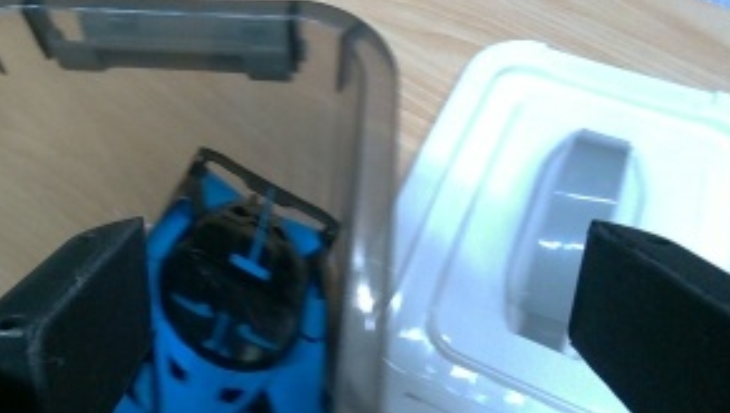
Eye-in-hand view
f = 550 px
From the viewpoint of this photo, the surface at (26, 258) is 10.5 inches away.
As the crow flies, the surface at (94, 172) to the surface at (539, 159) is 9.7 inches.
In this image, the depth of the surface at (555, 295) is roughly 9.2 inches.
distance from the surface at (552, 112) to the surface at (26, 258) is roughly 11.7 inches
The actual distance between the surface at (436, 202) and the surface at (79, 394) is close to 9.0 inches.
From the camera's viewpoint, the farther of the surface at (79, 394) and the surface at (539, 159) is the surface at (539, 159).
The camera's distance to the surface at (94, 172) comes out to 11.6 inches.
